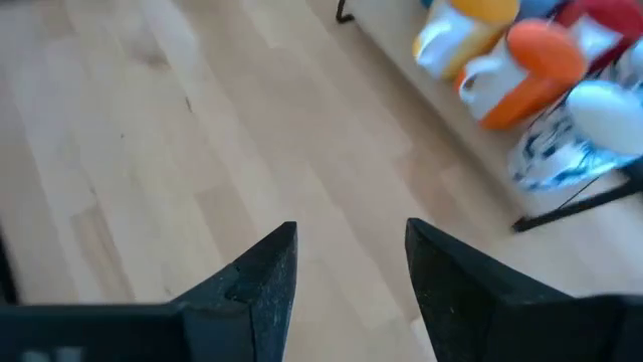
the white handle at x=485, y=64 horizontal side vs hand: right
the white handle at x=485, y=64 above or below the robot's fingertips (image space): above
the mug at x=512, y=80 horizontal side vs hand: right
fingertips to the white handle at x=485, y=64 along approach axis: 10.3 inches
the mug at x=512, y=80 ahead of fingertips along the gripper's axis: 9.8 inches
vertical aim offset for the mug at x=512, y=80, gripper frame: up by 1.4 inches
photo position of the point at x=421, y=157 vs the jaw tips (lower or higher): higher
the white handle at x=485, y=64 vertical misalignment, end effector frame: up by 2.0 inches
